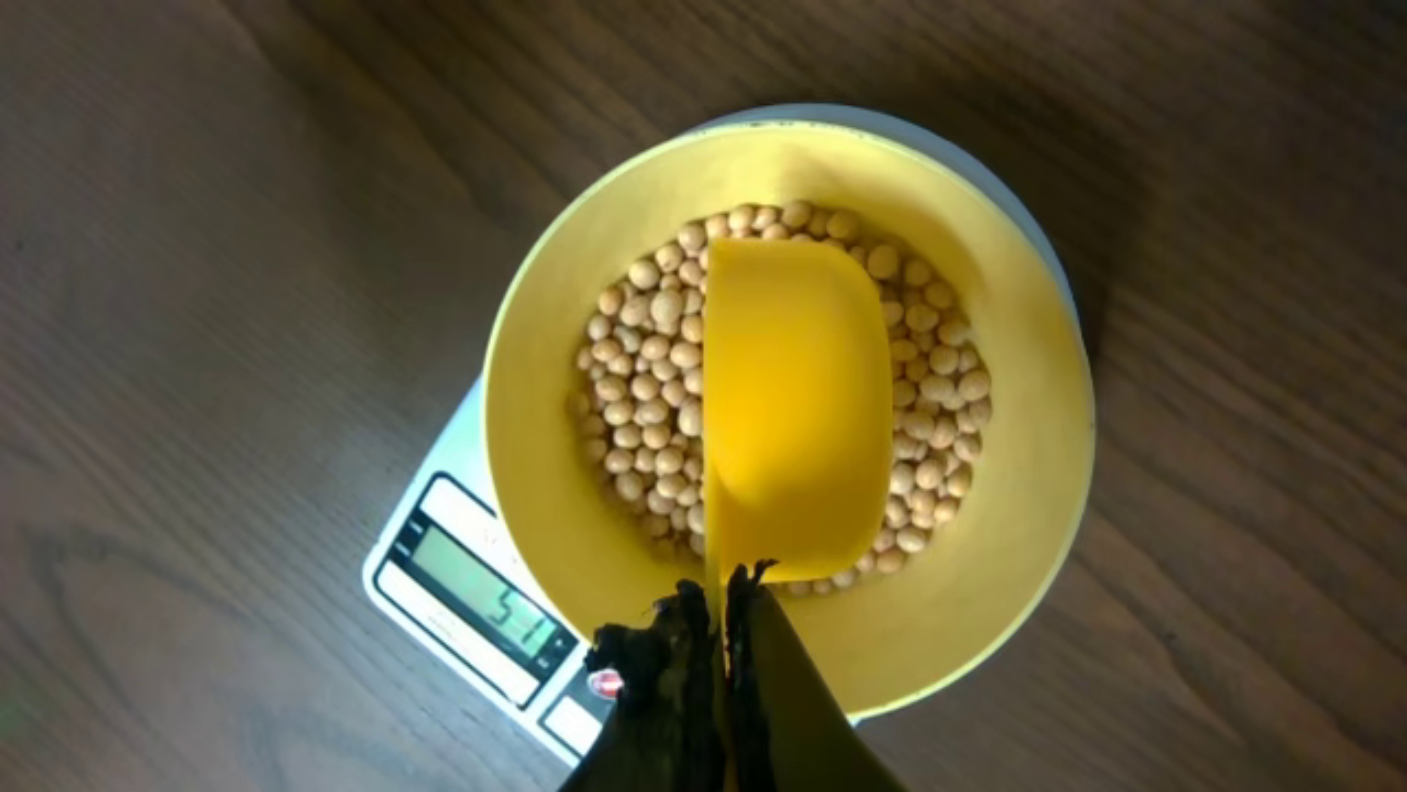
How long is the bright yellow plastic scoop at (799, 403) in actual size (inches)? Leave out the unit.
2.3
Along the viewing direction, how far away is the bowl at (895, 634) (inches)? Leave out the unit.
6.1
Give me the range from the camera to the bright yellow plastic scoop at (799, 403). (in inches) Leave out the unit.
4.5
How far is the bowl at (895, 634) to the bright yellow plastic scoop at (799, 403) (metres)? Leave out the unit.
0.071
